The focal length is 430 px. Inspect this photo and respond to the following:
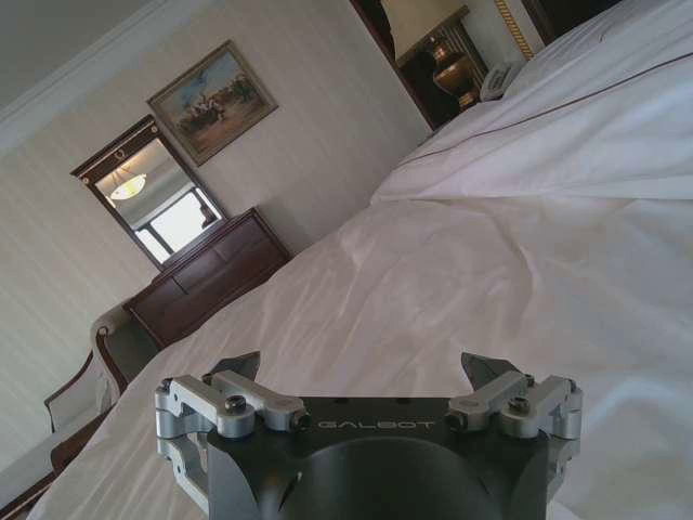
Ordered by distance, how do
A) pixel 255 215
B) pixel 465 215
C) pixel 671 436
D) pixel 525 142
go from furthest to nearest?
1. pixel 255 215
2. pixel 465 215
3. pixel 525 142
4. pixel 671 436

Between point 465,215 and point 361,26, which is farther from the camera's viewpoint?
point 361,26

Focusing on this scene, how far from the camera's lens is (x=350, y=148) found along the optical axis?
3.44m

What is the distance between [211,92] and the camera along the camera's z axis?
321.8cm

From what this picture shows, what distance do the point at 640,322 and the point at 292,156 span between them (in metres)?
3.27

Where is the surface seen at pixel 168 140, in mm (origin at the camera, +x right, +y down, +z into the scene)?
(-1317, -939, 3214)

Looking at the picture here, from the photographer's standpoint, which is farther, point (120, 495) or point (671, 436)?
point (120, 495)

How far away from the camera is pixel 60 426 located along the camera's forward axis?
3285 mm

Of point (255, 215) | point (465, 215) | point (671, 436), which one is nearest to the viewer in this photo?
point (671, 436)

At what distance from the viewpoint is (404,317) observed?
22.38 inches

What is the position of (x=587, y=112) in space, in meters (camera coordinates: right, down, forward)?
(0.307, -0.189, 0.525)

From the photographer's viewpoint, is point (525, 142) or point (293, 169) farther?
point (293, 169)

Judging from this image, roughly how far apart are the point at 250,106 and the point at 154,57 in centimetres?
77.1

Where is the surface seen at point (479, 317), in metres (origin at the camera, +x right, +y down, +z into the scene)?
(0.144, 0.057, 0.443)

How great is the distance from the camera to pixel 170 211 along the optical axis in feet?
10.83

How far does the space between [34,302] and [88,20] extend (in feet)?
6.87

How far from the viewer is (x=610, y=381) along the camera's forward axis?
0.917 feet

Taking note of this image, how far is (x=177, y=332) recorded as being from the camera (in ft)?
9.88

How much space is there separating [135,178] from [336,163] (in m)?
1.55

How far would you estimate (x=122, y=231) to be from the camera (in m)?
3.27

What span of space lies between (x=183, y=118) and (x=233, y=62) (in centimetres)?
57.2

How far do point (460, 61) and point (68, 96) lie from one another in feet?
9.06

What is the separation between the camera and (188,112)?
3.21m
